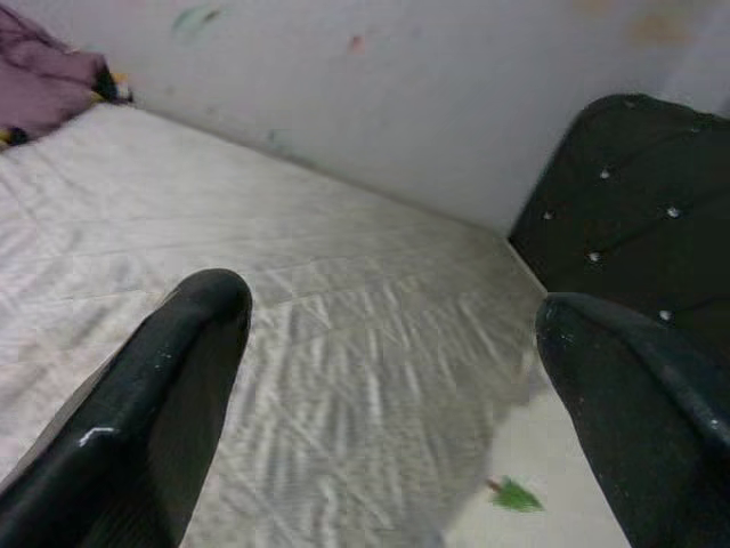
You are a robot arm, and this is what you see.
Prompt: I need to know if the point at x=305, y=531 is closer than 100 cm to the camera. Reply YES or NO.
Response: YES.

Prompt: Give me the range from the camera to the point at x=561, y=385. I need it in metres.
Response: Depth: 0.094 m.

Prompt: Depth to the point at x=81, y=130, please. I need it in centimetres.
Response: The depth is 105.0 cm.

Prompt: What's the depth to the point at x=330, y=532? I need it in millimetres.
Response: About 475 mm.

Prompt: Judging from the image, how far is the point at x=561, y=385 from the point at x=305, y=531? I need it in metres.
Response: About 0.452 m.

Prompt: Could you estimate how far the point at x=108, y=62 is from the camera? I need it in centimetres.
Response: Estimated at 127.0 cm.

